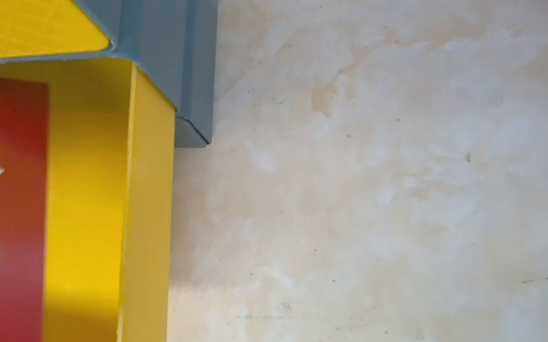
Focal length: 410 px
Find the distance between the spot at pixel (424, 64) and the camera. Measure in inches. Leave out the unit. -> 10.8
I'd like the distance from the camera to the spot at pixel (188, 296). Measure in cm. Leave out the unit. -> 26.5
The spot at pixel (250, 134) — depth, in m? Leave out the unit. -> 0.275
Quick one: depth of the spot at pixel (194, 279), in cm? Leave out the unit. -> 26.6
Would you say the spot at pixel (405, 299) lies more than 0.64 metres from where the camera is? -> No
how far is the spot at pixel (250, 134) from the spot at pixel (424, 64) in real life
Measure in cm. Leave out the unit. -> 10.9
